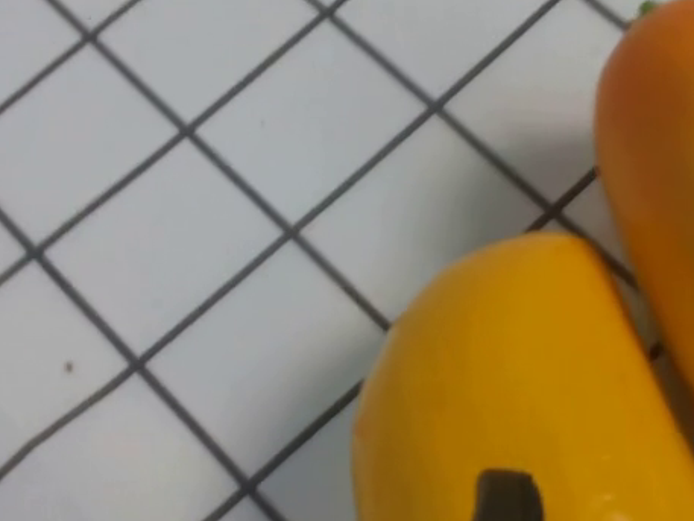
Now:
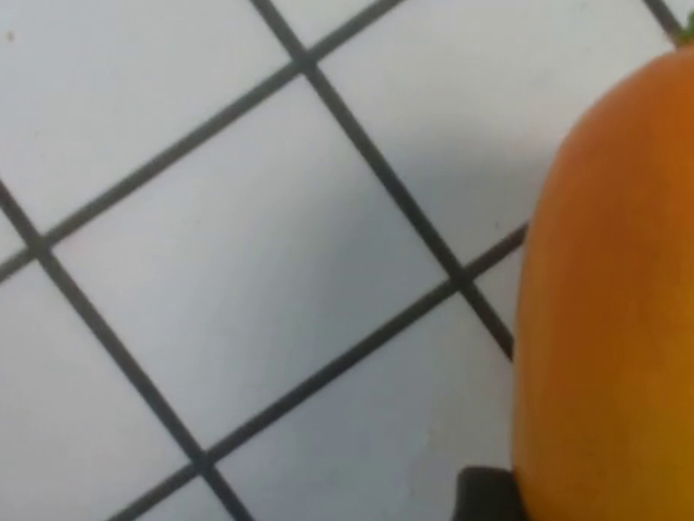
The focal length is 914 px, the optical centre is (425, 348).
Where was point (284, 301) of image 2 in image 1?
[443, 244]
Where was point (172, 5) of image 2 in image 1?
[352, 92]
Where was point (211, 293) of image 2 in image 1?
[397, 247]
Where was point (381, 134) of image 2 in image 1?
[488, 137]
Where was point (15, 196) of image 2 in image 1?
[272, 212]
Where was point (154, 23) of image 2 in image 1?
[343, 104]
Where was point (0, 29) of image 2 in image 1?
[254, 124]
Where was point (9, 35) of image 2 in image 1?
[260, 126]
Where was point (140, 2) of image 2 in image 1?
[334, 94]
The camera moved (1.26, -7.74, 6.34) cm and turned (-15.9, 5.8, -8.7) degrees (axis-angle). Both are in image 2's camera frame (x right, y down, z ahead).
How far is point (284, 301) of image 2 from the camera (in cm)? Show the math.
Same point in image 1: (443, 244)
Lens distortion: small
Corrected for the turn = (443, 244) rotated by (15.9, -5.8, 8.7) degrees = (385, -31)
Disparity in y = -31 - 301 = -332 px
Pixels from centre = -31 - 348 = -379 px
Depth = (focal length * move down - pixels from centre * move ahead) / disparity = (914 * (-7.74) - (-379) * 6.34) / (-332) = (-7074.36 - (-2402.86)) / (-332) = -4671.5 / (-332) = 14.1 cm
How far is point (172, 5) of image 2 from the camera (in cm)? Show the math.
Same point in image 1: (352, 92)
Lens distortion: small
Corrected for the turn = (352, 92) rotated by (15.9, -5.8, 8.7) degrees = (308, -235)
Disparity in y = -235 - 5 = -240 px
Pixels from centre = -235 - 348 = -583 px
Depth = (focal length * move down - pixels from centre * move ahead) / disparity = (914 * (-7.74) - (-583) * 6.34) / (-240) = (-7074.36 - (-3696.22)) / (-240) = -3378.14 / (-240) = 14.1 cm
